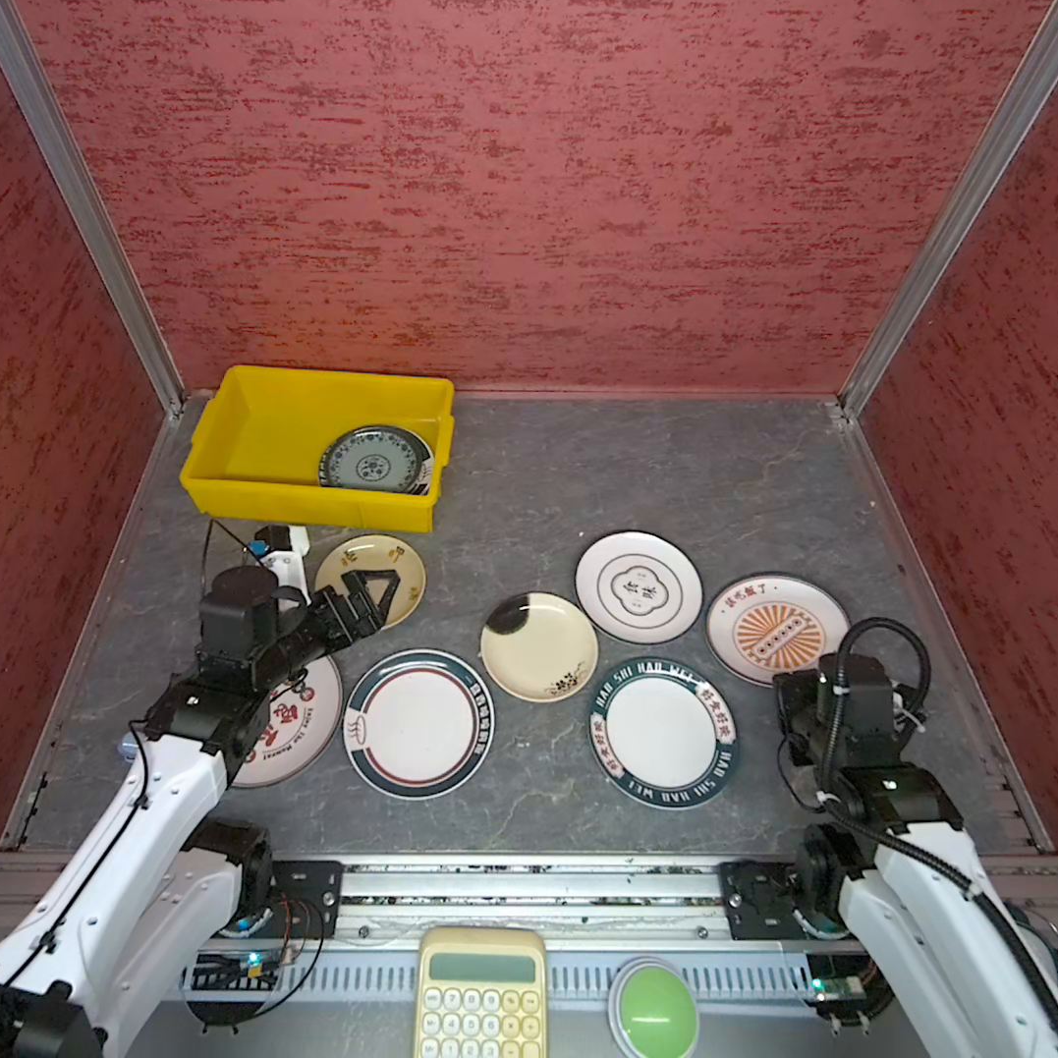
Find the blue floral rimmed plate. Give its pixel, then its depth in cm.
(360, 458), 113.8 cm
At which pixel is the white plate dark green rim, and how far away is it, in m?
(422, 481), 1.105 m
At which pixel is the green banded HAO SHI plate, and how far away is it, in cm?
(664, 733), 87.7 cm
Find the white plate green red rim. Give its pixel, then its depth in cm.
(419, 725), 86.9 cm
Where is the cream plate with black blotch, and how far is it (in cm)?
(535, 647), 93.8 cm
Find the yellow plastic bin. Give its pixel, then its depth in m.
(261, 436), 1.183 m
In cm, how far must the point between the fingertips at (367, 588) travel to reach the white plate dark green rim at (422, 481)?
31.0
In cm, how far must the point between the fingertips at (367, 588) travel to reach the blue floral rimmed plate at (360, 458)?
35.9
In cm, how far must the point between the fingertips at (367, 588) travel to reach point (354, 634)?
10.6
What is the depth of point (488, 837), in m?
0.797
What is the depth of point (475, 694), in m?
0.892
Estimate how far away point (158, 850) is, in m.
0.496
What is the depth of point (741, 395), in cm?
126.7
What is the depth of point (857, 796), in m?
0.616
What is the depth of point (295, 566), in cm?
74.2
